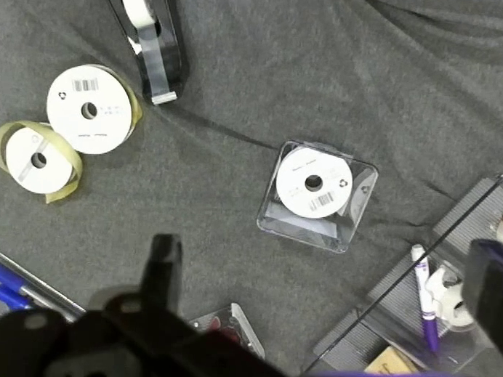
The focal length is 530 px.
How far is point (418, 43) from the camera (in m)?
0.54
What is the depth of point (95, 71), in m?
0.59
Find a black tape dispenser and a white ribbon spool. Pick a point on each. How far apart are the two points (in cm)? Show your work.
Black tape dispenser: pixel (171, 43), depth ~ 54.2 cm
White ribbon spool: pixel (302, 192), depth ~ 59.3 cm
Difference across the image ~ 20.5 cm
Depth difference = 59.3 - 54.2 = 5.1 cm
Distance = sqrt(difference across the image**2 + depth difference**2) = sqrt(20.5**2 + 5.1**2) = 21.1 cm
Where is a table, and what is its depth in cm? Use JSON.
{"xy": [215, 176], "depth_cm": 63.8}
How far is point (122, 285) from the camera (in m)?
0.71
